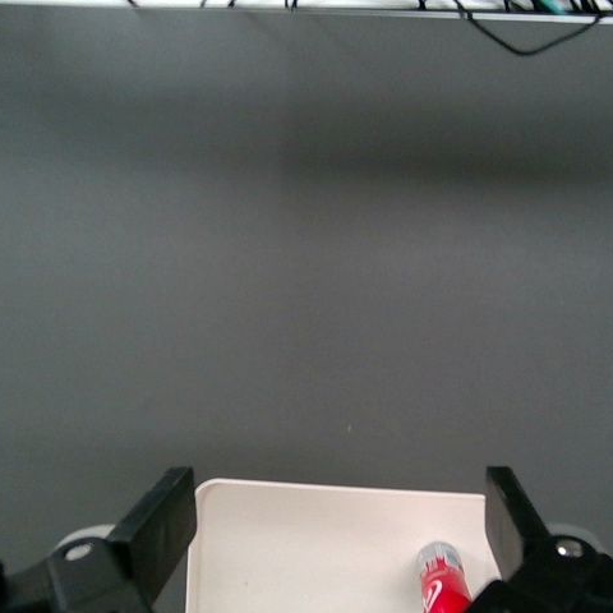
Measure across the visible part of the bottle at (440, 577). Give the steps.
True span ≈ 4.4 cm
Edges: (420, 580), (463, 575)
Apparent span = √((463 - 420)² + (580 - 575)²) = 43 px
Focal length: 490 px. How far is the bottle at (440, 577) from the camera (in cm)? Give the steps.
Depth = focal length × true span / apparent span = 490 × 4.4 / 43 = 50.1 cm
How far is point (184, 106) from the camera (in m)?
0.60
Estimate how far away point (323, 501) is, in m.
0.59
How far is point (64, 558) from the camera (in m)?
0.09
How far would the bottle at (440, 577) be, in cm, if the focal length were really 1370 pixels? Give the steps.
Depth = focal length × true span / apparent span = 1370 × 4.4 / 43 = 140.2 cm
